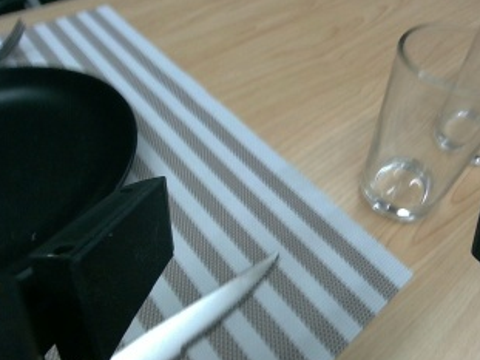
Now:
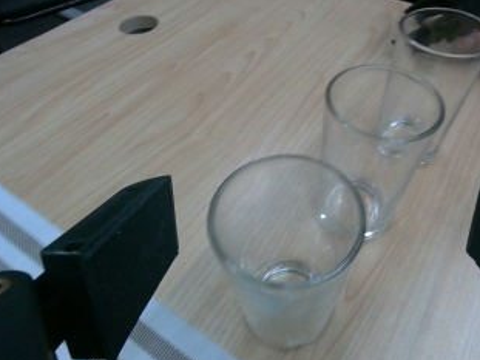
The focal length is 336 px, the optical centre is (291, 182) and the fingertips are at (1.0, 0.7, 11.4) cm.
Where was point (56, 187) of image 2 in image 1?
[211, 68]
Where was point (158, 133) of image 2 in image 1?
[296, 48]
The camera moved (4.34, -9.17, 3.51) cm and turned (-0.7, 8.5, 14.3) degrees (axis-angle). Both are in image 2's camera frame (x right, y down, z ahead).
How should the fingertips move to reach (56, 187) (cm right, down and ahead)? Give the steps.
In image 1: (211, 68)
Lens distortion: small
With the camera's turn undone = (211, 68) rotated by (0.7, -8.5, -14.3) degrees = (128, 88)
Disparity in y = 88 − 187 = -99 px
Pixels from centre = 88 − 182 = -94 px
Depth = (focal length × move down − pixels from centre × move ahead) ÷ disparity = (336 × (-9.17) − (-94) × 3.51) ÷ (-99) = (-3081.12 − (-329.94)) ÷ (-99) = -2751.18 ÷ (-99) = 27.8 cm
Right of the camera ≈ -19.7 cm
Down from the camera ≈ 0.4 cm
Offset = (right, down, depth) − fingertips = (-19.7, 0.4, 27.8) − (1.0, 0.7, 11.4) = (-20.7, -0.3, 16.4) cm
Between the fingers? no
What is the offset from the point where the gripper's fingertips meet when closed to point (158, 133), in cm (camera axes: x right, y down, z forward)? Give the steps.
In image 1: (296, 48)
Lens distortion: small
With the camera's turn undone = (296, 48) rotated by (0.7, -8.5, -14.3) degrees = (212, 50)
Disparity in y = 50 − 133 = -83 px
Pixels from centre = 50 − 182 = -132 px
Depth = (focal length × move down − pixels from centre × move ahead) ÷ disparity = (336 × (-9.17) − (-132) × 3.51) ÷ (-83) = (-3081.12 − (-463.32)) ÷ (-83) = -2617.8 ÷ (-83) = 31.5 cm
Right of the camera = (x − centre x) × depth ÷ focal length = (158 − 291) × 31.5 ÷ 336 = -12.5 cm
Down from the camera = (y − centre y) × depth ÷ focal length = (133 − 182) × 31.5 ÷ 336 = -4.6 cm
Offset = (right, down, depth) − fingertips = (-12.5, -4.6, 31.5) − (1.0, 0.7, 11.4) = (-13.5, -5.3, 20.1) cm
Between the fingers? no
